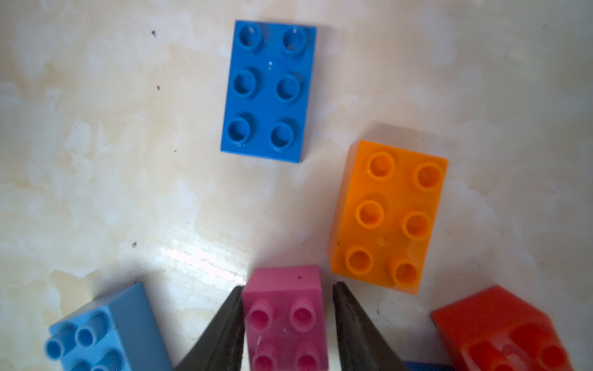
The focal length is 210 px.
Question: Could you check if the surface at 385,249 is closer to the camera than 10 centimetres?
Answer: Yes.

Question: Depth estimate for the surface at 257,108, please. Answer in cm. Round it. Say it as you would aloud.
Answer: Eight centimetres.

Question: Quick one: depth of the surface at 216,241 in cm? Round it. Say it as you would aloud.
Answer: Eleven centimetres.

